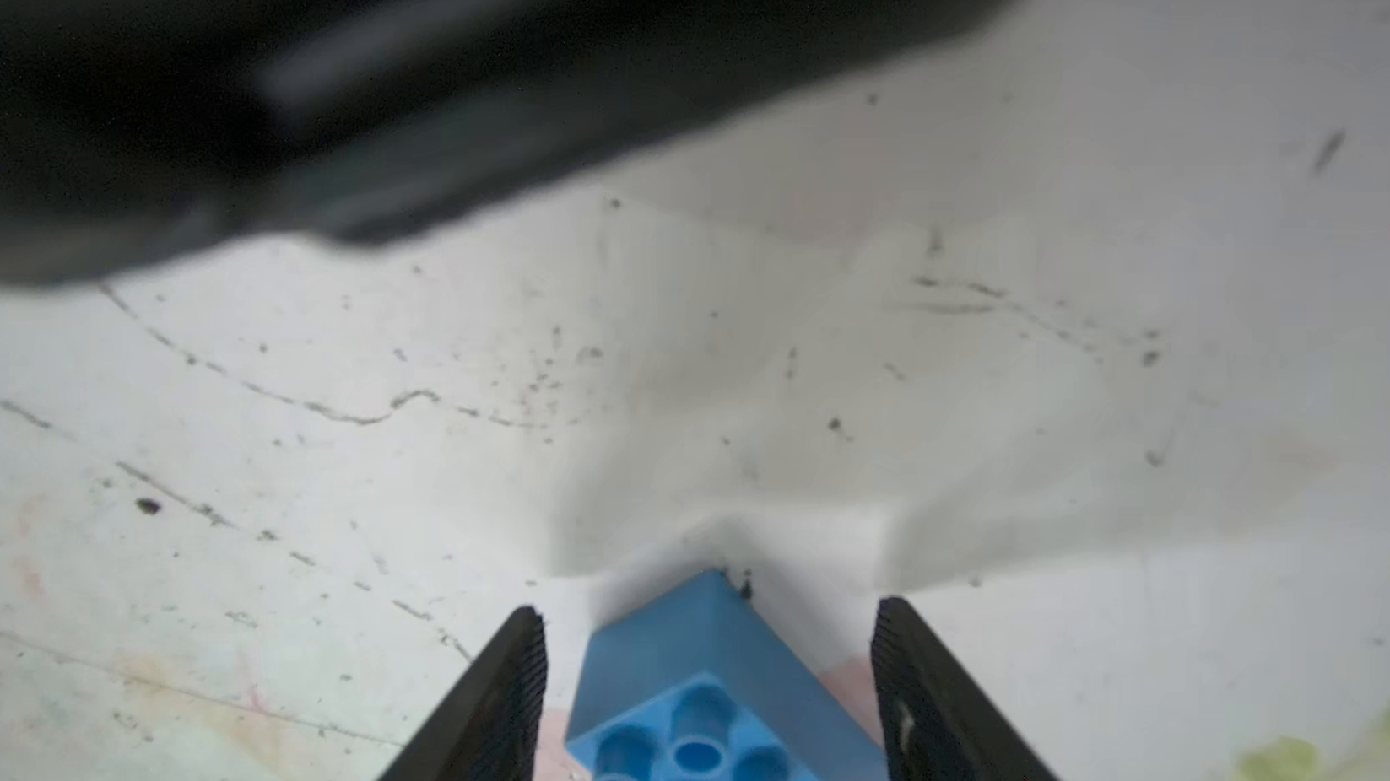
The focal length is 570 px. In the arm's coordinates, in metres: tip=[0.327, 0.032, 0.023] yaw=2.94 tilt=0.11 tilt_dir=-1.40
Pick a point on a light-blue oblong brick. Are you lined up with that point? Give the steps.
Light-blue oblong brick: at (690, 689)
Going straight down, the gripper lands at: (707, 633)
Gap right in the picture ≈ -0.002 m
Gap up in the picture ≈ -0.001 m
Picture right, in the arm's axes = (cos(yaw), sin(yaw)) = (cos(2.94), sin(2.94)) = (-0.980, 0.200)
Picture up, in the arm's axes = (-sin(yaw), cos(yaw)) = (-0.200, -0.980)
Move = gap right × picture right + gap up × picture up = -0.002 × (-0.980, 0.200) + (-0.001) × (-0.200, -0.980) = (0.002, 0.001) m
Goal = tip + move = (0.327, 0.032) + (0.002, 0.001) = (0.329, 0.033) m
Length of the move = √(0.002² + 0.001²) = 0.002 m
Lined up (within 0.02 m)? 0.002 < 0.02, so yes
